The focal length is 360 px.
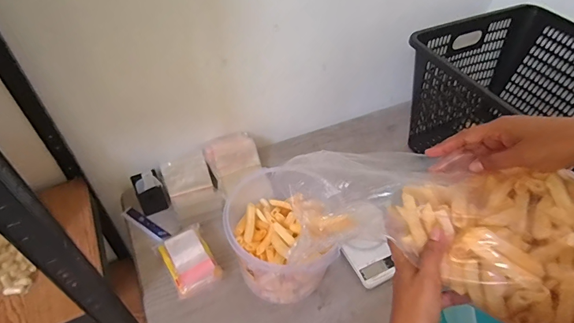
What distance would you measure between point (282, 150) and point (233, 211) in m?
0.23

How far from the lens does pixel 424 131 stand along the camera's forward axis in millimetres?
917

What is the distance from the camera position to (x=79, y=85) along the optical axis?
696mm

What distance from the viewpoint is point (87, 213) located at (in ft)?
2.34

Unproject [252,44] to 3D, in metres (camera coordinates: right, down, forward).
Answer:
(-0.078, -0.267, 0.818)

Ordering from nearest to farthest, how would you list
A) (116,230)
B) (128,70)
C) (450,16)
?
(128,70) < (116,230) < (450,16)

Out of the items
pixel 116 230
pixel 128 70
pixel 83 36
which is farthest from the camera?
pixel 116 230

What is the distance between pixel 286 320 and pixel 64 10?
69.0 centimetres

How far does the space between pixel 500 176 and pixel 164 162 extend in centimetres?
68.1

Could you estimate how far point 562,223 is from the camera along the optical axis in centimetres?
36.8

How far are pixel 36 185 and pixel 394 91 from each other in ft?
3.31

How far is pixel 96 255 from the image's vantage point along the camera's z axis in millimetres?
677

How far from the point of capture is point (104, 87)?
0.72 metres

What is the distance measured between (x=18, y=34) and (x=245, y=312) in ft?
2.08

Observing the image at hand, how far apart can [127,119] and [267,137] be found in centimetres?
38.2

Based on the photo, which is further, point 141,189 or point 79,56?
point 141,189

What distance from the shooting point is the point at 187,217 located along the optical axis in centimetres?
78.6

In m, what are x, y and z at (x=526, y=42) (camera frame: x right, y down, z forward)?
(0.637, -0.316, 0.958)

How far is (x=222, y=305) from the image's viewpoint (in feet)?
2.26

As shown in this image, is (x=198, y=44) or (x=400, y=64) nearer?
(x=198, y=44)

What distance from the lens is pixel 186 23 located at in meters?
0.71

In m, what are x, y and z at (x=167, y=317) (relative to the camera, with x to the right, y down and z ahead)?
(-0.222, 0.291, 0.669)

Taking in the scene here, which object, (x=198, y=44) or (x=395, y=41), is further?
(x=395, y=41)
